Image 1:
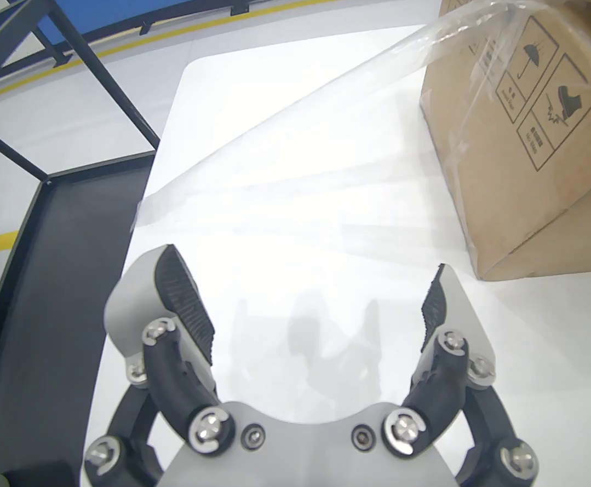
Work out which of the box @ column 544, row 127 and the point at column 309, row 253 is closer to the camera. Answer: the box @ column 544, row 127
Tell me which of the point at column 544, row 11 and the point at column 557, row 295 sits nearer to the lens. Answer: the point at column 544, row 11
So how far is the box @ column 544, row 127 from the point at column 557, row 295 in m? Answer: 0.169 metres
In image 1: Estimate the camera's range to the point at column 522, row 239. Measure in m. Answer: 0.168 metres
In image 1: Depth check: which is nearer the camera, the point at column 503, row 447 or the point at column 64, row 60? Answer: the point at column 503, row 447
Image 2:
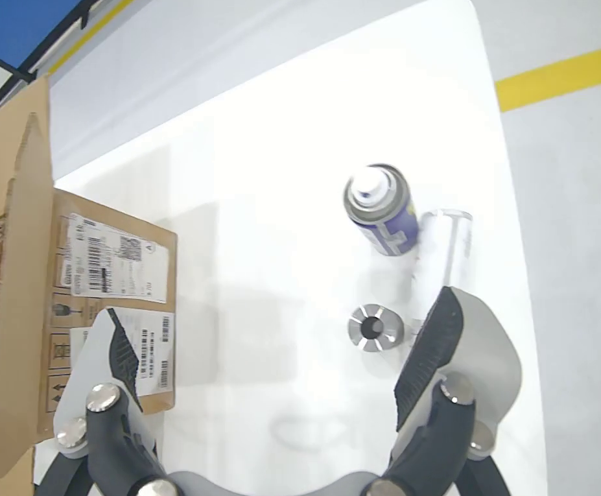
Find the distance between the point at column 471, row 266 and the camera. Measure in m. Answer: 0.264 metres
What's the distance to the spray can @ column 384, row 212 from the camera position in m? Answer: 0.208 metres
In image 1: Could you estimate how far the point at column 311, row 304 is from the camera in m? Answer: 0.265 metres
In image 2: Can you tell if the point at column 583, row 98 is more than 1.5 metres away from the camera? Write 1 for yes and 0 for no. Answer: 0
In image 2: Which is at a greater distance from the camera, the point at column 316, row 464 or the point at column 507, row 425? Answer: the point at column 316, row 464
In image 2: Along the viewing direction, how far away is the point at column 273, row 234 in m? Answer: 0.359 metres
